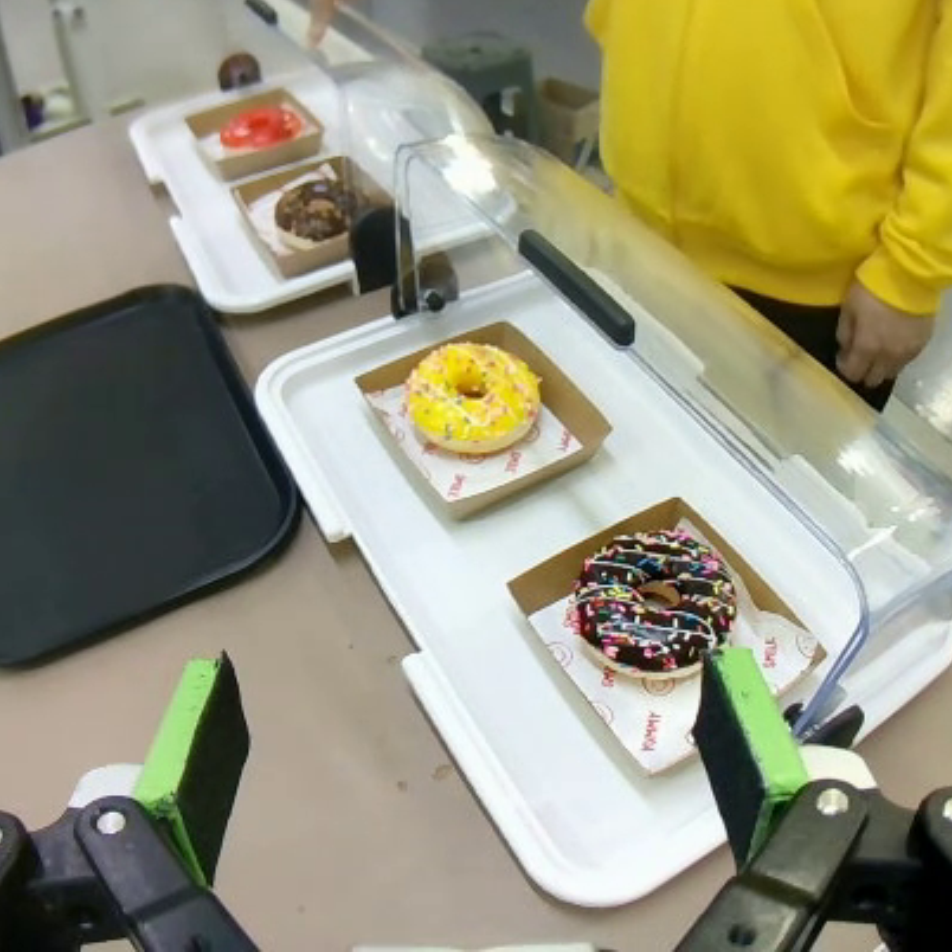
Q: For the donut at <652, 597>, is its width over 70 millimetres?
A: Yes.
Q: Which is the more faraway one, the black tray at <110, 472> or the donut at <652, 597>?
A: It would be the black tray.
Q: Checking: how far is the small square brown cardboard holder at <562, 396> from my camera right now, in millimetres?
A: Around 605 millimetres.
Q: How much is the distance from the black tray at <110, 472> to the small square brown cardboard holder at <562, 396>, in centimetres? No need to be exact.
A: approx 34 centimetres
